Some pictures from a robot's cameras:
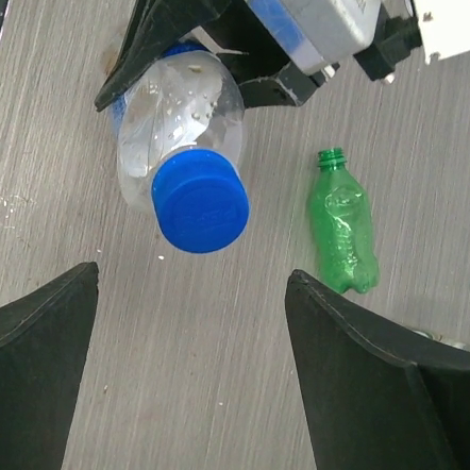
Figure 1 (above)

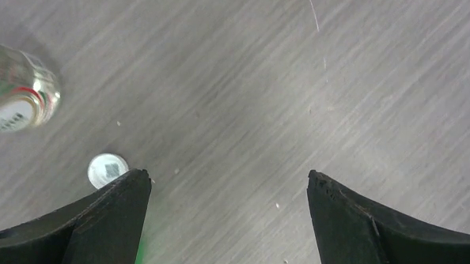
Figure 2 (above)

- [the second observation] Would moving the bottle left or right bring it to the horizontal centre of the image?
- right
